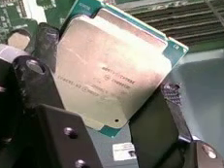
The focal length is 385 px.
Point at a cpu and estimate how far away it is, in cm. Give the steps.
Position in the image: (112, 72)
Edges: (58, 41), (151, 94)
Apparent size = sqrt((151 - 58)**2 + (94 - 41)**2) = 107 px
Physical size ~ 4.3 cm
Distance from the camera = focal length * physical size / apparent size = 385 * 4.3 / 107 = 15.5 cm
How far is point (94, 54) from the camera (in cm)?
14.5
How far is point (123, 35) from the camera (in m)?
0.143
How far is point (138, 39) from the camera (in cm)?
14.2
